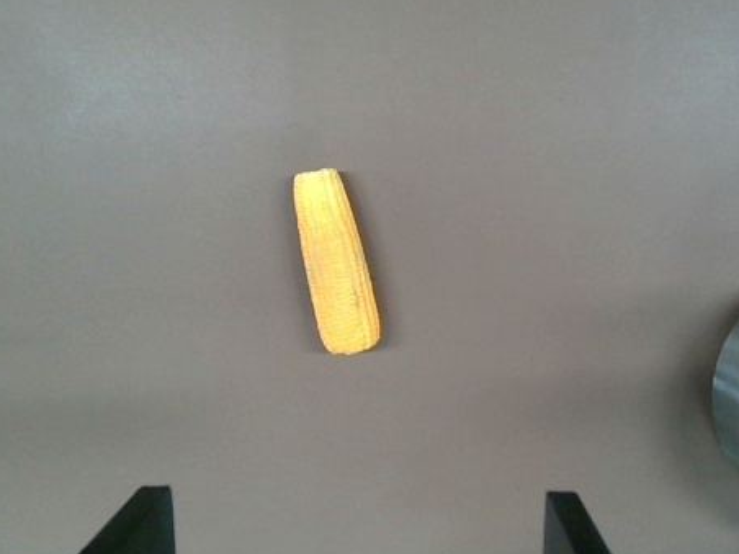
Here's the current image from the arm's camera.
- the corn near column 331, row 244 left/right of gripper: Left
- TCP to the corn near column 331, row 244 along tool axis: 35 cm
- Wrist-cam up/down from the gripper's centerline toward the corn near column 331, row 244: Up
